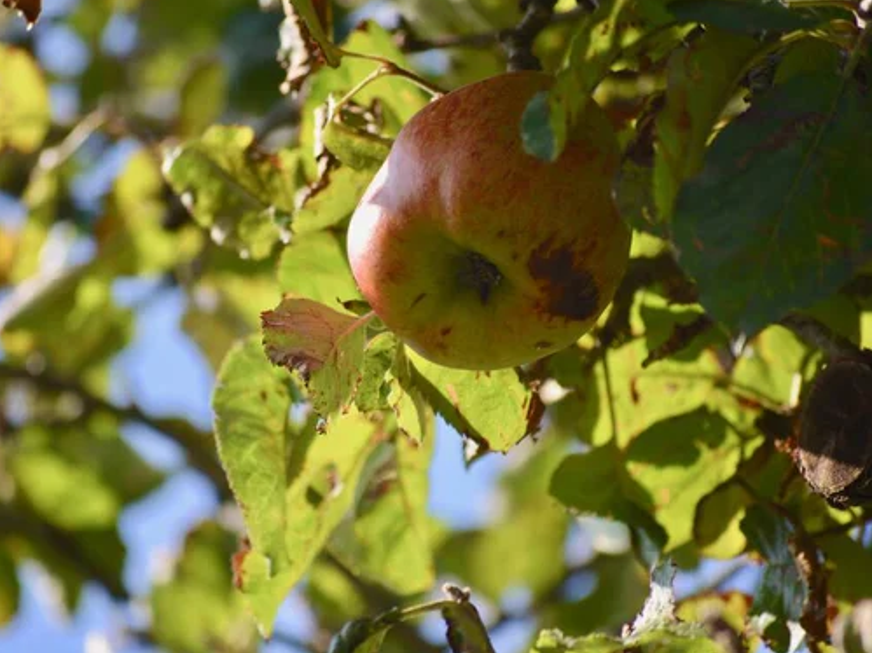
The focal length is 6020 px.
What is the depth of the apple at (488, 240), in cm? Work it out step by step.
Opposite edges: (488, 78), (488, 371)
Actual size ≈ 7.2 cm
Size in pixels = 371 − 78 = 293 px
Depth = focal length × actual size / size in pixels = 6020 × 7.2 / 293 = 147.9 cm
